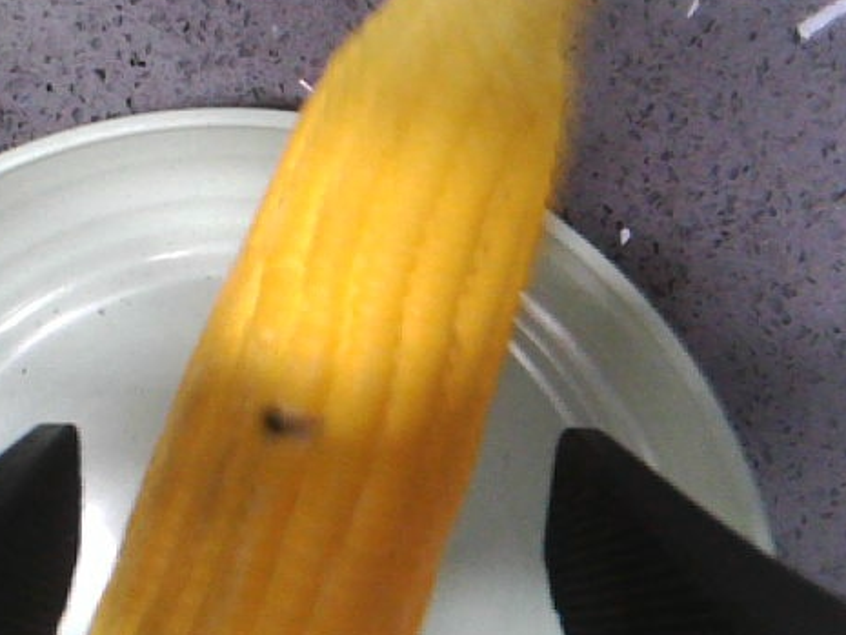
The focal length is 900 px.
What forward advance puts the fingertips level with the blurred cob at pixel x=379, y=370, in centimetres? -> 2.2
